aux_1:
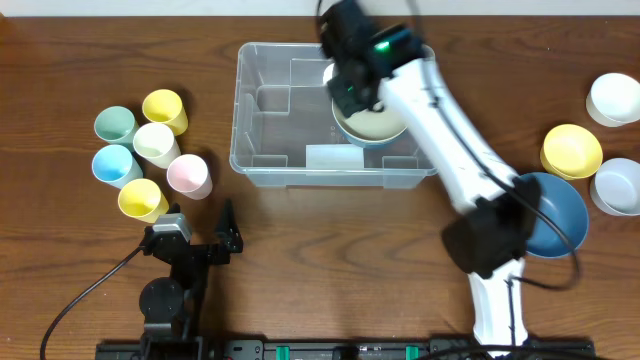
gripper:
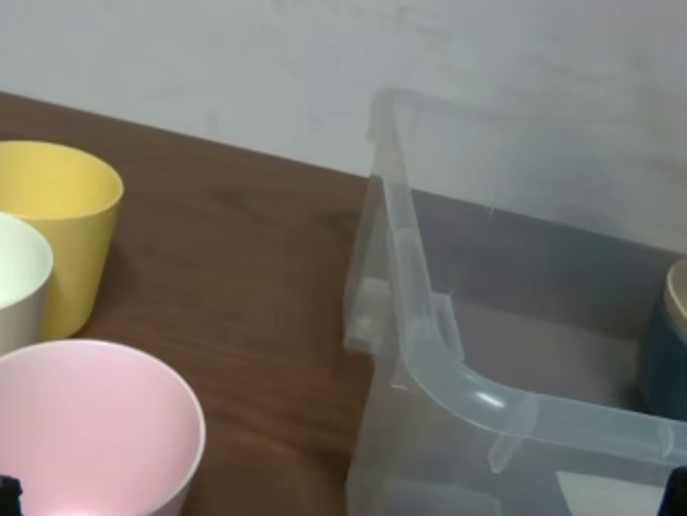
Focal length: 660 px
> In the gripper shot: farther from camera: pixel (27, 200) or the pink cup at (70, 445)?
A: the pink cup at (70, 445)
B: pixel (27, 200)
B: pixel (27, 200)
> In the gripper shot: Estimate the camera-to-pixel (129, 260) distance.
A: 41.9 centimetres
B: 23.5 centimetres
A: 41.9 centimetres
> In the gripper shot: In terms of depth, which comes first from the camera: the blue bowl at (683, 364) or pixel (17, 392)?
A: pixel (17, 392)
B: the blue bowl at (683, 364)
A: pixel (17, 392)
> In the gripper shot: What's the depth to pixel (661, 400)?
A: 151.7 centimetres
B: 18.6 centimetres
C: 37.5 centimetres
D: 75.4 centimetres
C: 37.5 centimetres
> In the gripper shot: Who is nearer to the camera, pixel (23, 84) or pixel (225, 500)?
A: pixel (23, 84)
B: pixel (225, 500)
B: pixel (225, 500)
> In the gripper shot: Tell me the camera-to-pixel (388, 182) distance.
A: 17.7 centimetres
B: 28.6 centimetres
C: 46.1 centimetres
B: 28.6 centimetres
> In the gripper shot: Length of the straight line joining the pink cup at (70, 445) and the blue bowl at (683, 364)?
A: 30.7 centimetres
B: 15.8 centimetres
A: 30.7 centimetres
